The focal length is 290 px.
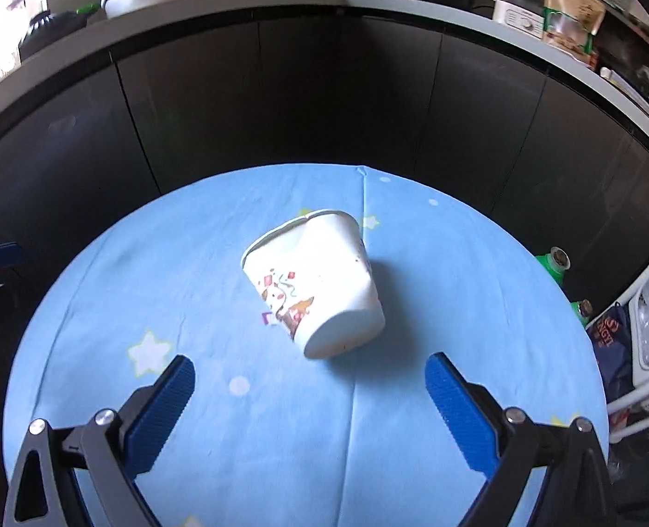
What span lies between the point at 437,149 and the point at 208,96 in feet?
2.183

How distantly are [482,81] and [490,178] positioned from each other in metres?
0.302

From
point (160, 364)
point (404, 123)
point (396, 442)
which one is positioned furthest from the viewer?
point (404, 123)

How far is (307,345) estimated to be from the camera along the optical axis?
144 millimetres

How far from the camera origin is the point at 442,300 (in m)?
0.201

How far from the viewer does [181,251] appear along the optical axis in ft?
0.736

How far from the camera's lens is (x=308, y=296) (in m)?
0.152

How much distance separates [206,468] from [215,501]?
0.022 meters

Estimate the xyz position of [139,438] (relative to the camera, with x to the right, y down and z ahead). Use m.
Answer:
(-0.053, 0.050, 0.057)

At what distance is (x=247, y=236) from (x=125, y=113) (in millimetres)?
384

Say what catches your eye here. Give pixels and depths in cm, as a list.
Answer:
- tipped paper cup [317,285]: 15.5 cm
- table [403,454]: 13.5 cm

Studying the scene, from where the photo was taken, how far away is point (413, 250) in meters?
0.230

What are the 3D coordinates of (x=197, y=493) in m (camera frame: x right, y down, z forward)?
(-0.072, 0.134, 0.113)

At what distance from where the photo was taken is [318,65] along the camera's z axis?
2.288 feet

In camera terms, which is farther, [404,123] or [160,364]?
[404,123]

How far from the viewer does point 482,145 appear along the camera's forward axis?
2.265ft

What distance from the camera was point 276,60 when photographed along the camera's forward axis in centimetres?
56.8

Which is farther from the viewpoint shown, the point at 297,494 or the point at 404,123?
the point at 404,123
